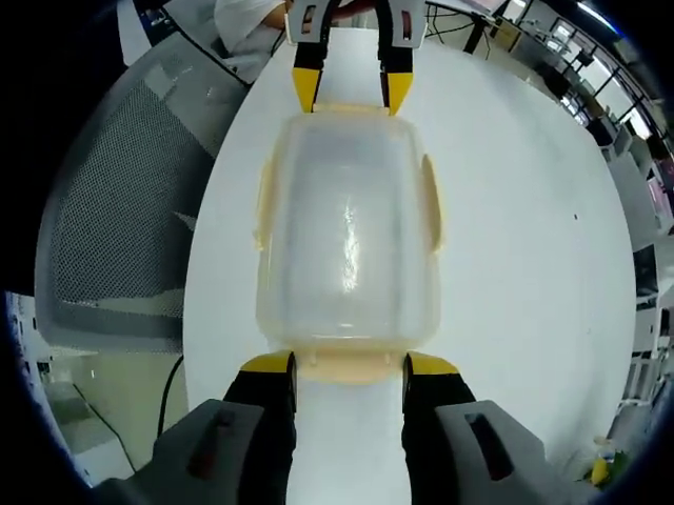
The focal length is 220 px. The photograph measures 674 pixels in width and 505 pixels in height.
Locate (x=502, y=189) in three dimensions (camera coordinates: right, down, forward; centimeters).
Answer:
(21.4, -9.0, 23.6)

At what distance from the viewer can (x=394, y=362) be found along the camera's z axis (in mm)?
110

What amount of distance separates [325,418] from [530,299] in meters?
0.273

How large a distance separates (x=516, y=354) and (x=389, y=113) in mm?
293

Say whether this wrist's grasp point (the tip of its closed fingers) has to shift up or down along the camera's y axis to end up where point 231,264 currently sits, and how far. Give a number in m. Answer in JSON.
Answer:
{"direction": "up", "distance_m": 0.047}

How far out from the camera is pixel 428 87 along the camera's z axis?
0.910 feet

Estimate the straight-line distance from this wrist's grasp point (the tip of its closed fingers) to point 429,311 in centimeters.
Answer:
9.8

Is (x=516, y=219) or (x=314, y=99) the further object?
(x=516, y=219)

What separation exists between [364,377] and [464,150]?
29.2 centimetres

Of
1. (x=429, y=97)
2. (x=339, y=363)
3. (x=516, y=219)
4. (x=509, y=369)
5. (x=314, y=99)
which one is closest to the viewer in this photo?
(x=339, y=363)

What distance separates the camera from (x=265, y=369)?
0.084m

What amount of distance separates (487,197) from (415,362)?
23.5 centimetres

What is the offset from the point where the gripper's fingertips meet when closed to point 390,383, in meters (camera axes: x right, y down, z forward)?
(0.032, 0.065, 0.056)

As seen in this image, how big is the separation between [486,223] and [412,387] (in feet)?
0.731

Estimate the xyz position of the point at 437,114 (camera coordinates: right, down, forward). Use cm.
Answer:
(13.8, -21.0, 26.0)

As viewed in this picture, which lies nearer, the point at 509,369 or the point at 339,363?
the point at 339,363

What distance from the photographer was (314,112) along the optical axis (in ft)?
0.501

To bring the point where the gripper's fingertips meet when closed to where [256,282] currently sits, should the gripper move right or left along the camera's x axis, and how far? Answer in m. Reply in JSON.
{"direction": "left", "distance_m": 0.095}

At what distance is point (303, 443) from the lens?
16.5 cm

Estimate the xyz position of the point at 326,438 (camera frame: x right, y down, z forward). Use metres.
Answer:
(-0.017, 0.182, 0.168)

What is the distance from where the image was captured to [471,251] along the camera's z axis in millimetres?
215

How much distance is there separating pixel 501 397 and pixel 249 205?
369 mm

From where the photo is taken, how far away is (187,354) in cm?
18.1

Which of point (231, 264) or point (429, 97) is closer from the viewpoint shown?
point (231, 264)

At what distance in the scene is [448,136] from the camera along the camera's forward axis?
0.250 m

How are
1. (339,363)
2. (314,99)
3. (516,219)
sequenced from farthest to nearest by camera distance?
(516,219), (314,99), (339,363)

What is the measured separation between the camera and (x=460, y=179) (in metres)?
0.234
